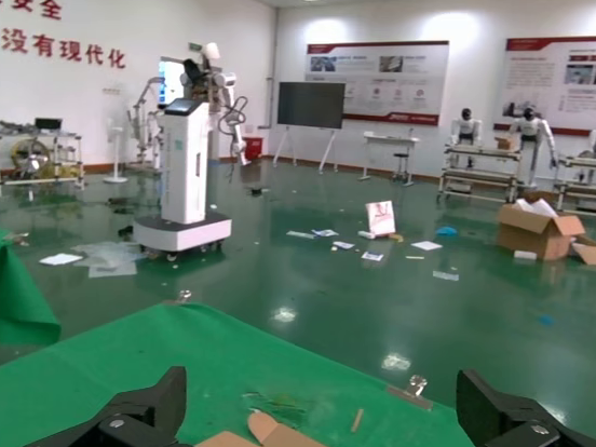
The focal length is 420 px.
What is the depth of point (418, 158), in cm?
747.2
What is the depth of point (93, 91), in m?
6.155
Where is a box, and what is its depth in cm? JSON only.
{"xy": [528, 231], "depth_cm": 379.6}
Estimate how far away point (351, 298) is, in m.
2.764
